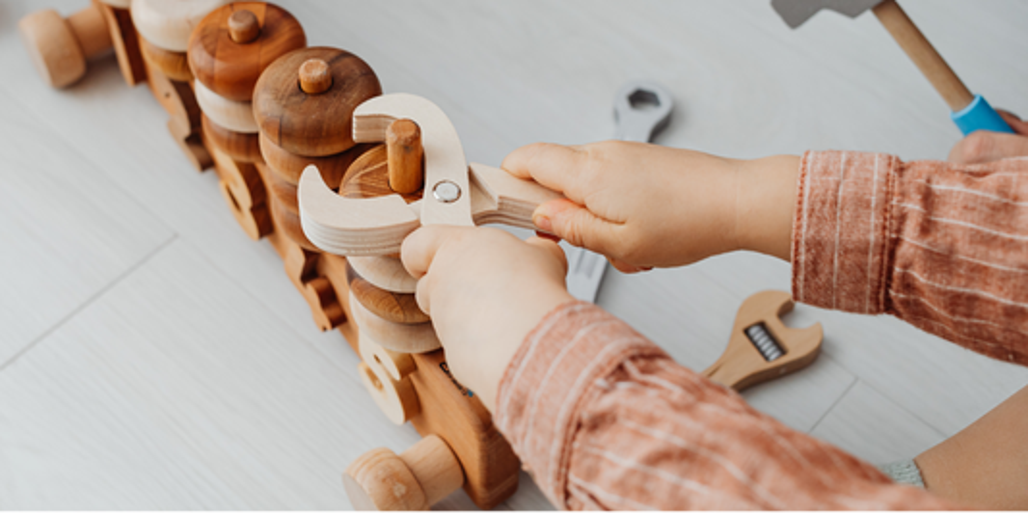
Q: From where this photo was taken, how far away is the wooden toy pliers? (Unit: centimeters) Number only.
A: 55.7
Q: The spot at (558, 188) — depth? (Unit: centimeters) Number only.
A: 58.2
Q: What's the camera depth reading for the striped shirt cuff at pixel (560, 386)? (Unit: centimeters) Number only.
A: 48.0
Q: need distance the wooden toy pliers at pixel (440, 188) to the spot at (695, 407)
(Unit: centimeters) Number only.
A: 16.9
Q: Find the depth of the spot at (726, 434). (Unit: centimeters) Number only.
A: 46.2
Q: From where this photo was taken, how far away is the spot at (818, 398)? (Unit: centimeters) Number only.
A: 75.1
